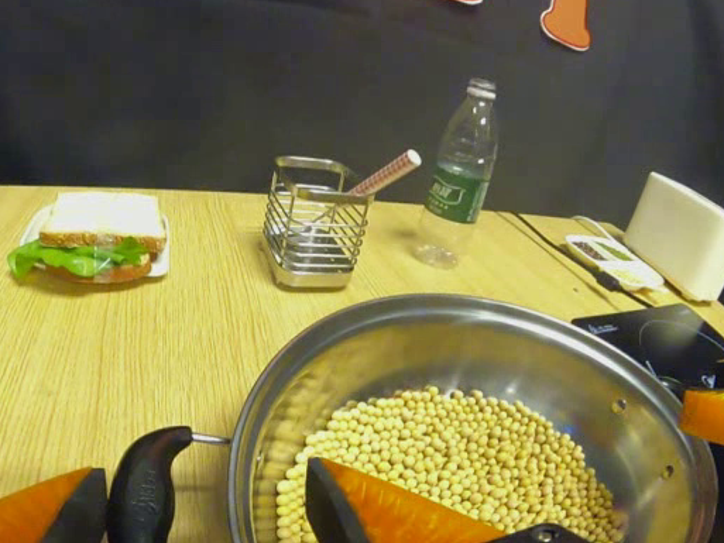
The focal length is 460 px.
Input: Depth estimate for point (88, 246), please. I need it in metres. Reply in plain English.
Output: The image puts point (88, 246) at a depth of 0.313 m.
Input: camera to point (88, 227) distance pls
I need it in metres. Reply in plain English.
Output: The image puts point (88, 227) at a depth of 0.317 m.
Input: Need depth of point (453, 213) from the camera. I need it in metres. Reply in plain English.
Output: The z-distance from the camera to point (453, 213) is 0.498 m.
Input: Point (79, 34) — depth? I need it in metres. Reply in plain English.
Output: In this image, the depth of point (79, 34) is roughly 0.445 m.
Input: Work out how far point (494, 358) is from the camera's viewpoint. I need it in metres. Reply in plain English.
Output: Seen from the camera, point (494, 358) lies at a depth of 0.302 m.
